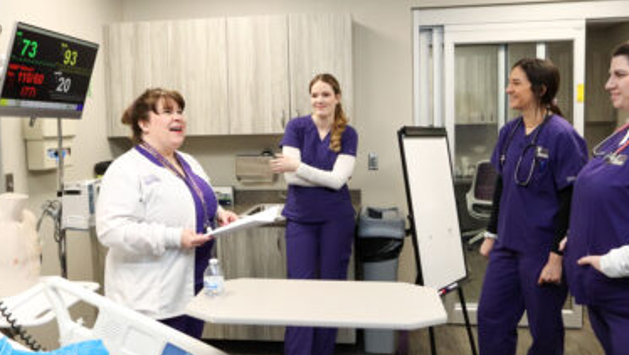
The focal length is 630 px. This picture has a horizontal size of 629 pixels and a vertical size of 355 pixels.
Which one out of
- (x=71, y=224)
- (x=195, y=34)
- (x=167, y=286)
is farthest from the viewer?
(x=195, y=34)

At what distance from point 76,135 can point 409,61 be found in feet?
7.04

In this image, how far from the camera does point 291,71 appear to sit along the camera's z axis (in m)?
3.89

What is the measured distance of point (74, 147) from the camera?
365 centimetres

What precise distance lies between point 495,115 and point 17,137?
2903mm

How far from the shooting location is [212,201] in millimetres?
2467

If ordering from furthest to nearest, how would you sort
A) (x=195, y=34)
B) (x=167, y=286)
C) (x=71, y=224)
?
(x=195, y=34) → (x=71, y=224) → (x=167, y=286)

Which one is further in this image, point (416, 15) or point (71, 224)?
point (416, 15)

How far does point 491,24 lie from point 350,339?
2179 millimetres

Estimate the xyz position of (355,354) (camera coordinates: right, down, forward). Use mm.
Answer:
(236, 1017, 3613)

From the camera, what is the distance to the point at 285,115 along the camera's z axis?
3.94 meters

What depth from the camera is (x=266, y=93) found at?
394cm

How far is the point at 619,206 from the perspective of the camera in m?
1.84

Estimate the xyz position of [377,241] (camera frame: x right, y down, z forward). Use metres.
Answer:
(0.35, 0.36, 3.55)

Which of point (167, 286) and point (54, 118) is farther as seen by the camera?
point (54, 118)

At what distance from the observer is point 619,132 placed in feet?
6.51

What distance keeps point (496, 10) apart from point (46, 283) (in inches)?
126

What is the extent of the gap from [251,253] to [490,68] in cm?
200

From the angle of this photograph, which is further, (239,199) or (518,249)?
(239,199)

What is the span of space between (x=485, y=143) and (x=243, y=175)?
1649mm

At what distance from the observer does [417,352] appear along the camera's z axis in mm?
3645

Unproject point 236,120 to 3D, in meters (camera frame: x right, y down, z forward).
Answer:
(-0.50, -0.36, 3.98)

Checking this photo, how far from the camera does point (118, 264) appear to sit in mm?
2274
